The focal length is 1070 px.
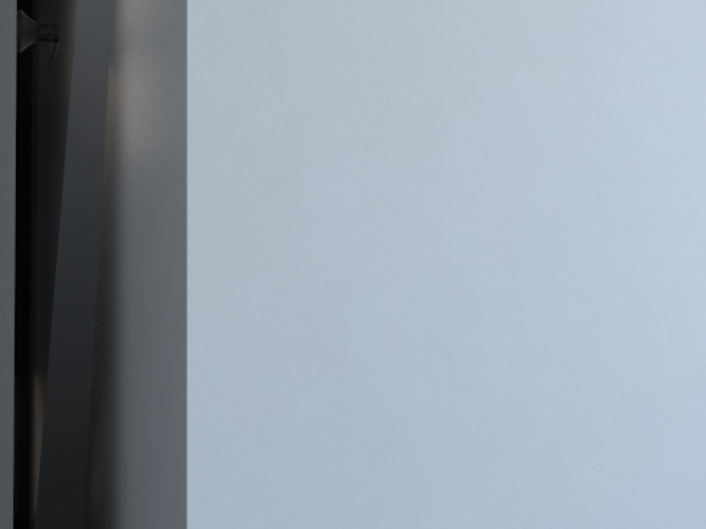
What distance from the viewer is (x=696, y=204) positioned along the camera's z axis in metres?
1.10

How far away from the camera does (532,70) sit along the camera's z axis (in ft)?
3.39

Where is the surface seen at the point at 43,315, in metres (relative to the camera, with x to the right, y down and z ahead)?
(-0.60, 0.10, 2.13)

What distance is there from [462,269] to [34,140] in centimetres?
154

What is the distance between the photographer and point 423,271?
100 centimetres

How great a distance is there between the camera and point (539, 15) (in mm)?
1034

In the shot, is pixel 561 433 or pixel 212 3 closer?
pixel 212 3

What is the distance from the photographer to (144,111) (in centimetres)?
124

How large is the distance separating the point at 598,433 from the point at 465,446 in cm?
14

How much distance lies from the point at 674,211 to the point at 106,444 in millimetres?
1035

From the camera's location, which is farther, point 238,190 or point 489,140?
point 489,140

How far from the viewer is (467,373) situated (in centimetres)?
102

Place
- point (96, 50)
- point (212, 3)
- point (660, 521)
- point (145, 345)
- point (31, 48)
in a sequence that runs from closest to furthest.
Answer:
point (212, 3), point (660, 521), point (145, 345), point (96, 50), point (31, 48)

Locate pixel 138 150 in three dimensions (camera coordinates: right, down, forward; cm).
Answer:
(-26, -14, 130)

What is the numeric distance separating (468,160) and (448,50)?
11 cm

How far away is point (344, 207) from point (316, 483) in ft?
0.81

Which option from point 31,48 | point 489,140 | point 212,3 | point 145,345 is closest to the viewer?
point 212,3

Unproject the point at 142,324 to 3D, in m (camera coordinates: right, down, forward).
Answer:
(-0.24, 0.07, 1.27)

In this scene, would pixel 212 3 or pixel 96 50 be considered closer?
pixel 212 3

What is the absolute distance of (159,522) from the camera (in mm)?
1118

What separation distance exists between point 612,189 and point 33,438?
5.32ft

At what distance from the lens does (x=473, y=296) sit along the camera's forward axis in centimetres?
102

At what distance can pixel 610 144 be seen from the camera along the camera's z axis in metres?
1.06
